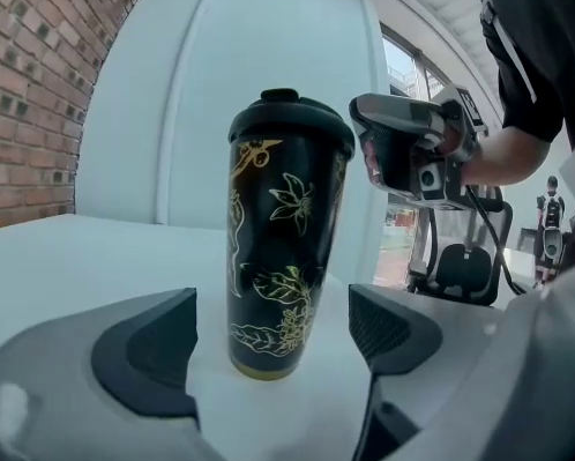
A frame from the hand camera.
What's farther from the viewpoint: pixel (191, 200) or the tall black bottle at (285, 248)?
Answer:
pixel (191, 200)
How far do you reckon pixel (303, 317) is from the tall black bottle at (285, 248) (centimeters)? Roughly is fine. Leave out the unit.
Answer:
6
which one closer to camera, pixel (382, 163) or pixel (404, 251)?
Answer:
pixel (382, 163)
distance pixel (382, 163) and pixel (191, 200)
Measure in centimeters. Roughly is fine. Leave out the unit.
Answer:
58
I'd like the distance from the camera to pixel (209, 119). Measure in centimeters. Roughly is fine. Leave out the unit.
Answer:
50
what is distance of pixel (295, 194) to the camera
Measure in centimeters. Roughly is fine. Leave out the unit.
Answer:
9
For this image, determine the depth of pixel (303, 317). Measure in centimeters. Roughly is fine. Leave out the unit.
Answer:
12
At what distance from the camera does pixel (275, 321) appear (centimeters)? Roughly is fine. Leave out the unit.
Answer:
11
